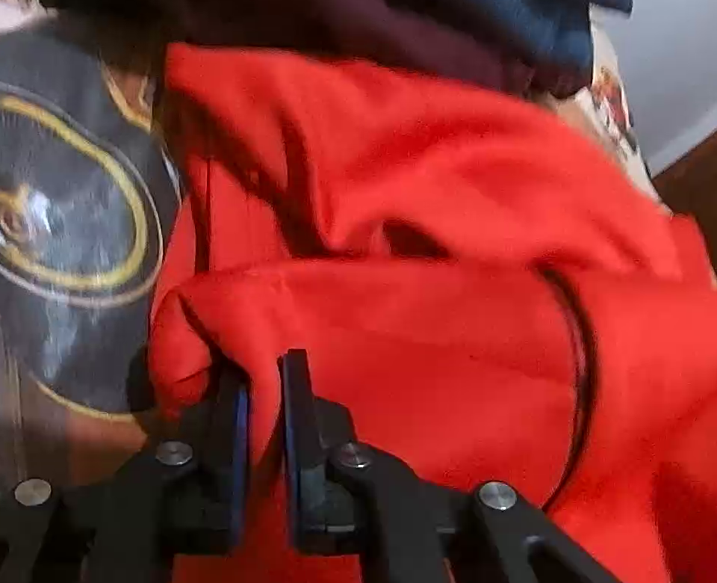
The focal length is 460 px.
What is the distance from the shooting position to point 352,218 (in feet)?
0.49

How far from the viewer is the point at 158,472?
0.225ft

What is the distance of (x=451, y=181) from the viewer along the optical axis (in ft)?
0.59

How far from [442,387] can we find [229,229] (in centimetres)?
8.9

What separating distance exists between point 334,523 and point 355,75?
16.0 cm

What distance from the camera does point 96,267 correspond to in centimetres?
14.2

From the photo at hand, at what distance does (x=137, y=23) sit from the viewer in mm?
173

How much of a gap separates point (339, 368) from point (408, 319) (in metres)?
0.03

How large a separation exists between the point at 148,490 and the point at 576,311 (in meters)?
0.13

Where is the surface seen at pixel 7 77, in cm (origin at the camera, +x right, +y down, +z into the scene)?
(-13.2, -8.2, 12.3)

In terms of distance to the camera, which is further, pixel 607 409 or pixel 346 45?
pixel 346 45

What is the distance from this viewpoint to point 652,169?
201.2 cm

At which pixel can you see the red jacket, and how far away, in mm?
(420,232), 161 mm

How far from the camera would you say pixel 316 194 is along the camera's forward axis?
14.6 centimetres

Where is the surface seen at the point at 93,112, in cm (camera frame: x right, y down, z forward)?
(-10.3, -7.0, 14.9)

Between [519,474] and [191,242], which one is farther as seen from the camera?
[191,242]

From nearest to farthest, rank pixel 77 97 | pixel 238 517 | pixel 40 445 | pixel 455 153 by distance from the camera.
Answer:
pixel 238 517
pixel 40 445
pixel 77 97
pixel 455 153

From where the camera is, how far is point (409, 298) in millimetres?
139
